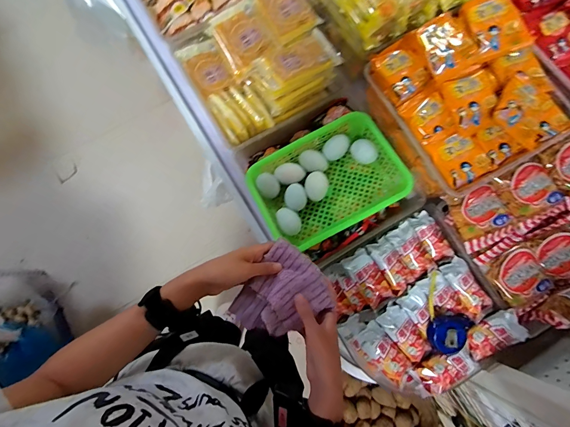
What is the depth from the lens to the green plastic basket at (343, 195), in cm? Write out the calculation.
Edges: (262, 216), (393, 148)
Physical span across the line of sight ≈ 29.1 cm
Span in the image = √((393 - 262)² + (216 - 148)²) = 148 px
Focal length ≈ 300 px
Distance from the camera = focal length · physical span / span in the image = 300 · 29.1 / 148 = 59.0 cm
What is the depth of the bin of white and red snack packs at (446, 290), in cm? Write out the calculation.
Edges: (342, 365), (475, 277)
Physical span across the line of sight ≈ 30.9 cm
Span in the image = √((475 - 342)² + (365 - 277)²) = 159 px
Distance from the camera = focal length · physical span / span in the image = 300 · 30.9 / 159 = 58.3 cm
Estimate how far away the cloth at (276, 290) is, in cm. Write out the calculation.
Edges: (296, 246), (239, 328)
Physical span across the line of sight ≈ 13.6 cm
Span in the image = √((296 - 239)² + (328 - 246)²) = 100 px
Distance from the camera = focal length · physical span / span in the image = 300 · 13.6 / 100 = 40.8 cm
